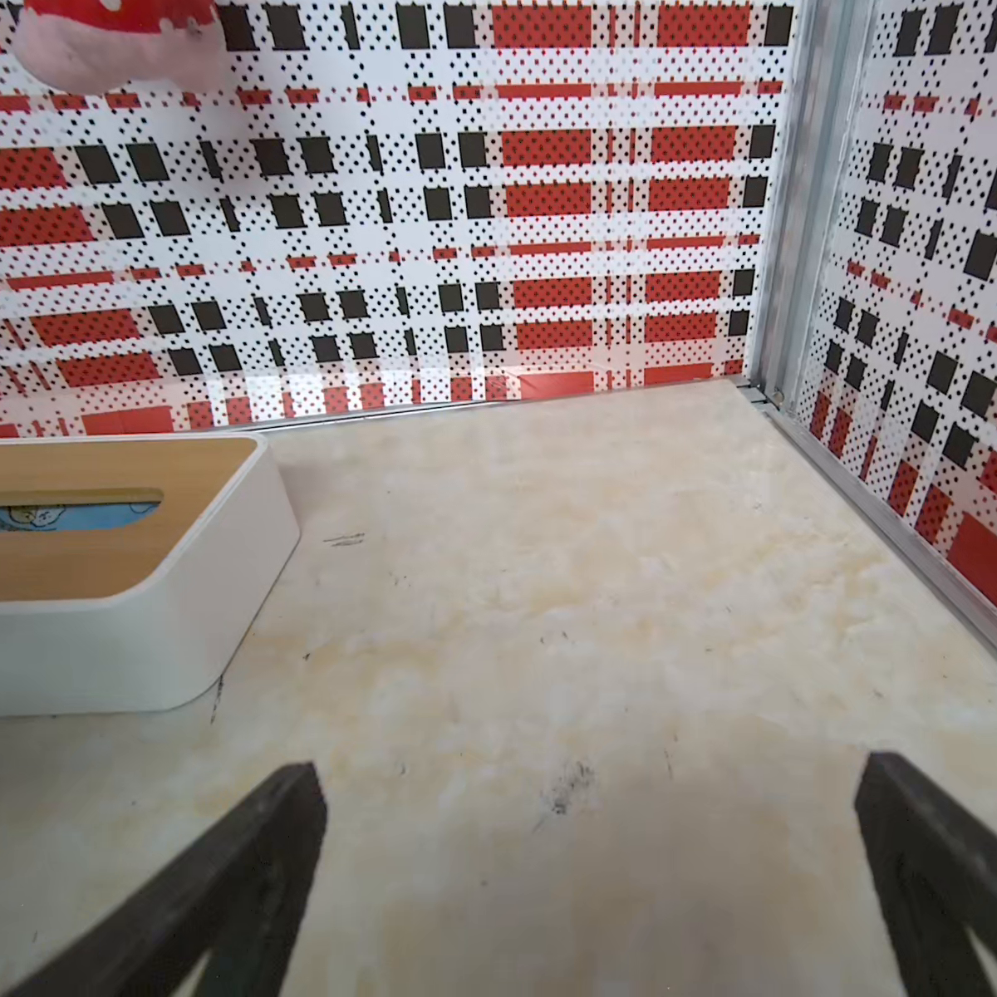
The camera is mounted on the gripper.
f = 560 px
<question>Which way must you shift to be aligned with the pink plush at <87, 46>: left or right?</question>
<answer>left</answer>
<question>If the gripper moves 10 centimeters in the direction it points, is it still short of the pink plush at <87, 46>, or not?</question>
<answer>yes</answer>
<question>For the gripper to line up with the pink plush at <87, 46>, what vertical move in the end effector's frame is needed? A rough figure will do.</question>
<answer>up: 15 centimeters</answer>
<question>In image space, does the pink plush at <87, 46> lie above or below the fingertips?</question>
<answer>above</answer>
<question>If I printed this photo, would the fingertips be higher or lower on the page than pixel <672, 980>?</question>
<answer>higher</answer>
